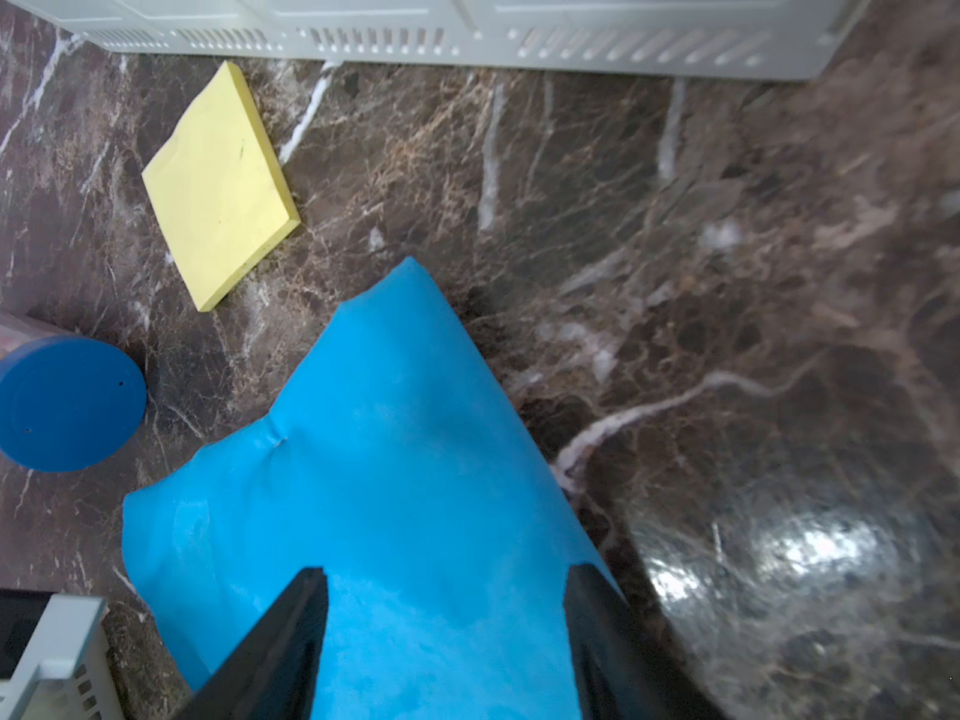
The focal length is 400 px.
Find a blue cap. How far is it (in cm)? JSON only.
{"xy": [59, 408], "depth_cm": 20.8}
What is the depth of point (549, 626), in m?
0.12
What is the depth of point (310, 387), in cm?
15.7
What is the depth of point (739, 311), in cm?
10.5
